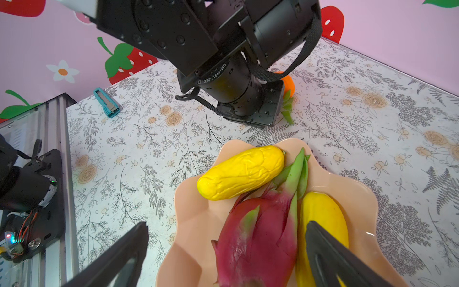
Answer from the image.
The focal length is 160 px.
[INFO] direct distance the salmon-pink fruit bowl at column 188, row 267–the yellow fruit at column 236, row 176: 117 mm
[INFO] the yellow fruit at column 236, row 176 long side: 119 mm
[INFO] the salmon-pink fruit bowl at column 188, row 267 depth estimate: 194 mm
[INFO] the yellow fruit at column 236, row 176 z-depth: 204 mm
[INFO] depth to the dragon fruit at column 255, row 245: 155 mm
